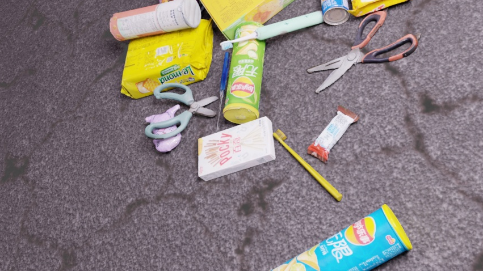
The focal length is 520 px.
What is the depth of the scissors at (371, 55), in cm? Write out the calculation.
Edge pixels: (314, 72), (408, 34)
Physical size across the view ≈ 19.3 cm
Apparent size = √((408 − 314)² + (72 − 34)²) = 101 px
Depth = focal length × physical size / apparent size = 520 × 19.3 / 101 = 99.4 cm
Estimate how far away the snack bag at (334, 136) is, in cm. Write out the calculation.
Edge pixels: (350, 110), (315, 157)
Physical size across the view ≈ 10.2 cm
Apparent size = √((350 − 315)² + (157 − 110)²) = 59 px
Depth = focal length × physical size / apparent size = 520 × 10.2 / 59 = 89.9 cm
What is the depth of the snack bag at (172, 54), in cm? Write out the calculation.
Edge pixels: (122, 73), (213, 46)
Physical size across the view ≈ 22.3 cm
Apparent size = √((213 − 122)² + (73 − 46)²) = 95 px
Depth = focal length × physical size / apparent size = 520 × 22.3 / 95 = 122.1 cm
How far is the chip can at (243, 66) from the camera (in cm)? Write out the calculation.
Edge pixels: (249, 21), (240, 124)
Physical size across the view ≈ 21.2 cm
Apparent size = √((249 − 240)² + (124 − 21)²) = 103 px
Depth = focal length × physical size / apparent size = 520 × 21.2 / 103 = 107.0 cm
